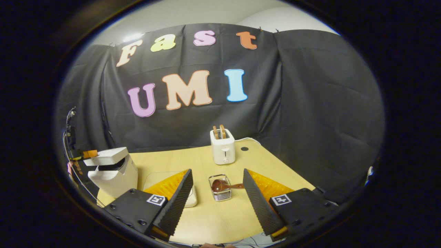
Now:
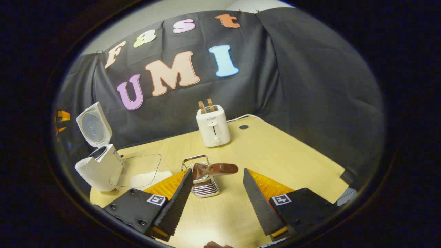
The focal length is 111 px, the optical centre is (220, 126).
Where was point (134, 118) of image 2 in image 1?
[142, 125]
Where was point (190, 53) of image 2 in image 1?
[207, 72]
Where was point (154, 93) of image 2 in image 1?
[168, 107]
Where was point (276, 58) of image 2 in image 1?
[282, 86]
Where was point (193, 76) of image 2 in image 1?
[206, 96]
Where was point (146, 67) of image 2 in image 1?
[163, 79]
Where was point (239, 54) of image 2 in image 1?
[250, 81]
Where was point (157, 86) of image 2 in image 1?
[171, 100]
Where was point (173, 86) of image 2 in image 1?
[186, 104]
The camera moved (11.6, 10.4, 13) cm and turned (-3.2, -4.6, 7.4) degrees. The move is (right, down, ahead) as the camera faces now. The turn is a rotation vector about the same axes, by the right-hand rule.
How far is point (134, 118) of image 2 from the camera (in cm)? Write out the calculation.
Same point in image 1: (142, 125)
Lens distortion: too large to triangulate
Estimated depth ≈ 69.9 cm
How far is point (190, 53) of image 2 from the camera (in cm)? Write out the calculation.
Same point in image 1: (207, 72)
Lens distortion: too large to triangulate
Estimated depth ≈ 63.7 cm
